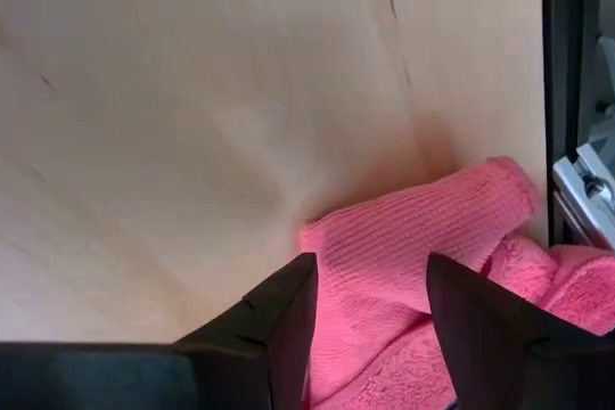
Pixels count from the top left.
Hand placement for shoving the black frame rail near [563, 114] toward the gripper: right or left side of it, from the camera's view?
Right.
Assuming x increases rightward, does the black frame rail near [563, 114] have a larger x-coordinate than the image's centre pixel?
Yes.
